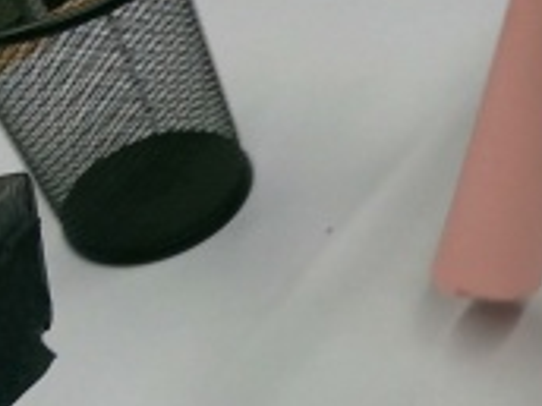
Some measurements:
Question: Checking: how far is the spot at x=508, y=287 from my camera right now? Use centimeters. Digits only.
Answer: 18.2

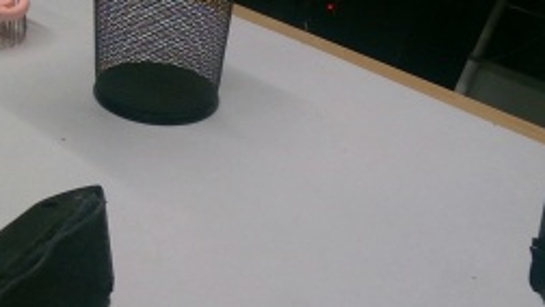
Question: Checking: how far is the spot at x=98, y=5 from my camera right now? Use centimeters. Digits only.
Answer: 27.6

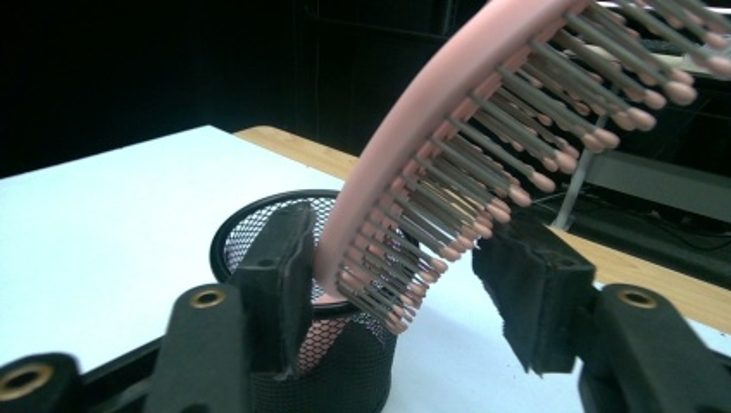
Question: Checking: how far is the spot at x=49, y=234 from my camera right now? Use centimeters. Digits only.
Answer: 31.0

